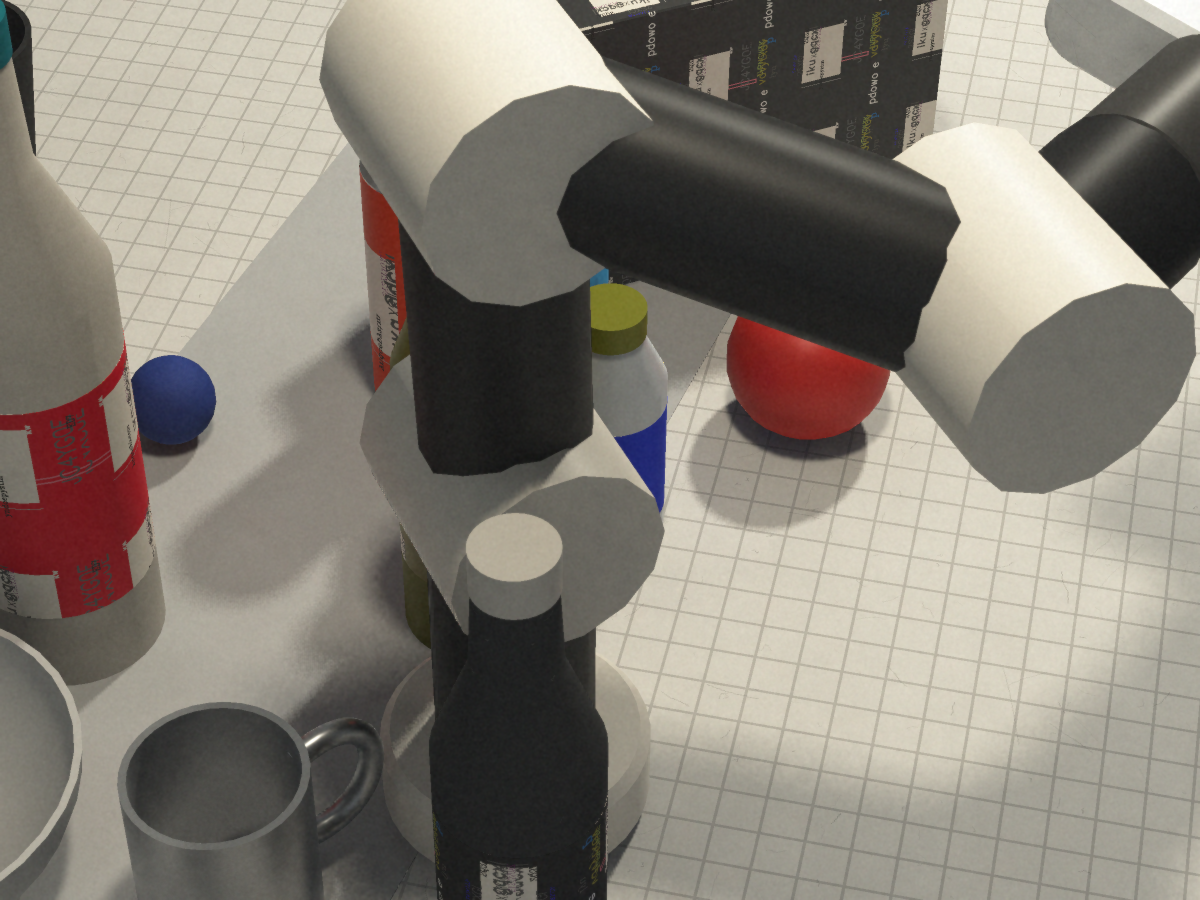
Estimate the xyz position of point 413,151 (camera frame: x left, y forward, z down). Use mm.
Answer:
(55, 789, -89)

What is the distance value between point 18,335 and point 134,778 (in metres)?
0.166

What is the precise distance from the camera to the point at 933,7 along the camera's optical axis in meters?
1.242

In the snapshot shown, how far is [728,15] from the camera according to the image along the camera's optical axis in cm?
119.6

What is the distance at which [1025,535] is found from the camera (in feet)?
3.795

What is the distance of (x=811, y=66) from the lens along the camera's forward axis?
123.6 cm

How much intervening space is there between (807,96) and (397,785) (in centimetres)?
41.5

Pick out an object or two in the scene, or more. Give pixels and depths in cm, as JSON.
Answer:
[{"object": "ball", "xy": [172, 399], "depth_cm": 116.7}]

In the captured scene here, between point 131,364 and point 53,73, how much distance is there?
244 mm

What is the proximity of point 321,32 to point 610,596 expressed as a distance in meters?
0.592

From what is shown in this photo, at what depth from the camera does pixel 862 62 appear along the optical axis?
4.091 feet

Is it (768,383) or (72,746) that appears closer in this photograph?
(72,746)

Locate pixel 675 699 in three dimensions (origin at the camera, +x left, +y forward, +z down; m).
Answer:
(-0.031, 1.086, 0.102)

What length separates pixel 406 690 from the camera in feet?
3.415

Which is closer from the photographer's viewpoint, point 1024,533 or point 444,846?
point 444,846

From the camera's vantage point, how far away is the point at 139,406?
3.841 feet

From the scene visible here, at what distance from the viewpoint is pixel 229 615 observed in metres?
1.118

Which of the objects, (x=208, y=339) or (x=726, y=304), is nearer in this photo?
(x=726, y=304)
